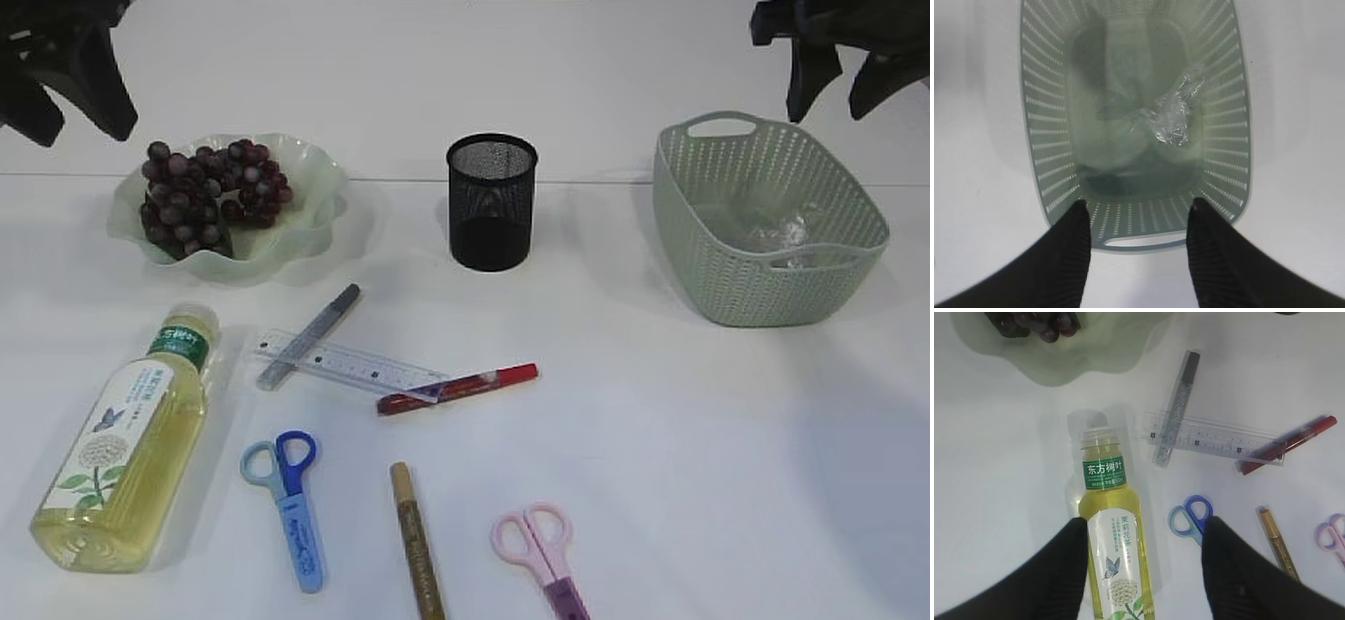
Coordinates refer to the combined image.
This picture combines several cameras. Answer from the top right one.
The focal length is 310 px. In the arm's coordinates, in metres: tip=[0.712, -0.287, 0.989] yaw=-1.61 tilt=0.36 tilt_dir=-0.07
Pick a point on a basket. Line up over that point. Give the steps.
Basket: pixel (1037, 128)
Where the gripper would land: (1131, 154)
Error right in the image ≈ -0.071 m
Error up in the image ≈ 0.027 m
Image right, in the arm's axes = (cos(yaw), sin(yaw)) = (cos(-1.61), sin(-1.61)) = (-0.039, -0.999)
Image up, in the arm's axes = (-sin(yaw), cos(yaw)) = (0.999, -0.039)
Move = error right × image right + error up × image up = -0.071 × (-0.039, -0.999) + 0.027 × (0.999, -0.039) = (0.030, 0.070) m
Goal = tip + move = (0.712, -0.287) + (0.030, 0.070) = (0.742, -0.217) m
Distance to move = √(0.030² + 0.070²) = 0.076 m
Lined up before the move (within 0.02 m)? 0.076 ≥ 0.02, so no
